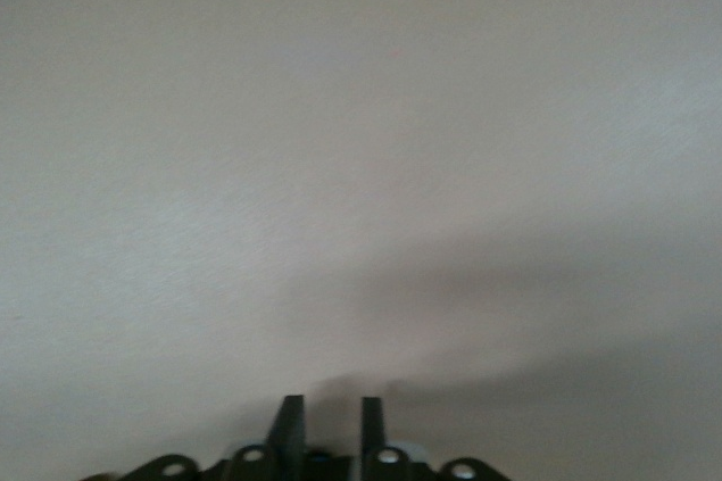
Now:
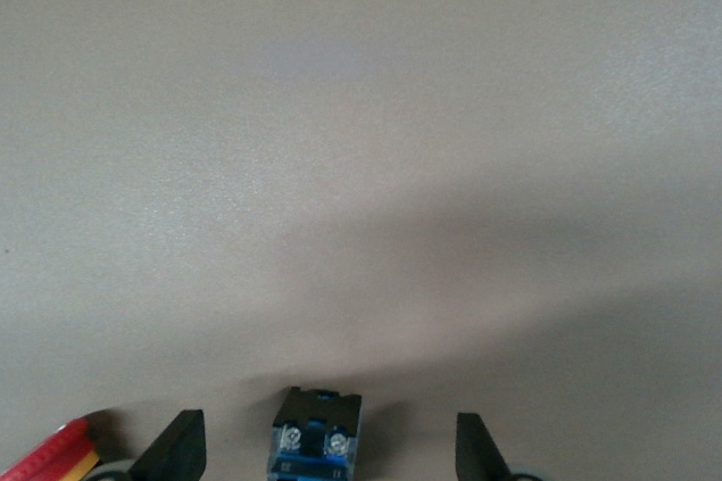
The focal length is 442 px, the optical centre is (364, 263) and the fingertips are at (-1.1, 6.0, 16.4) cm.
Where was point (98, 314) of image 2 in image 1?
[101, 377]
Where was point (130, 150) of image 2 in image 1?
[141, 224]
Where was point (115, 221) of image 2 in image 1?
[124, 288]
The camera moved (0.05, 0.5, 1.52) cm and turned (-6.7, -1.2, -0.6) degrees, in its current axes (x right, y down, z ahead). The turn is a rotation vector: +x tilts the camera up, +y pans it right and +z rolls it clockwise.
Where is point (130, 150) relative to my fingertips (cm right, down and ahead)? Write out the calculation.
Match in image 1: (141, 224)
Lens distortion: small, but the parallax is too slight for a reliable depth
Depth by eye ≈ 17.5 cm
Right of the camera = (x − centre x) × depth ÷ focal length = (130 − 364) × 17.5 ÷ 442 = -9.3 cm
Down from the camera = (y − centre y) × depth ÷ focal length = (150 − 263) × 17.5 ÷ 442 = -4.5 cm
From the fingertips = (right, down, depth) − fingertips = (-9.3, -4.5, 17.5) − (-1.1, 6.0, 16.4) = (-8.2, -10.5, 1.1) cm
If I closed now, would that point be between the fingertips? no
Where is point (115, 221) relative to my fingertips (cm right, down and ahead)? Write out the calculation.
Match in image 1: (124, 288)
Lens distortion: small
Corrected for the turn = (124, 288) rotated by (6.7, 1.2, 0.6) degrees = (136, 234)
Disparity in x = 136 − 115 = 21 px
Pixels from centre = 136 − 364 = -228 px
Depth = (focal length × move right − pixels from centre × move ahead) ÷ disparity = (442 × 0.05 − (-228) × 1.52) ÷ 21 = (22.1 − (-346.56)) ÷ 21 = 368.66 ÷ 21 = 17.6 cm
Right of the camera = (x − centre x) × depth ÷ focal length = (115 − 364) × 17.6 ÷ 442 = -9.9 cm
Down from the camera = (y − centre y) × depth ÷ focal length = (221 − 263) × 17.6 ÷ 442 = -1.7 cm
From the fingertips = (right, down, depth) − fingertips = (-9.9, -1.7, 17.6) − (-1.1, 6.0, 16.4) = (-8.8, -7.7, 1.2) cm
If I closed now, would that point be between the fingertips? no
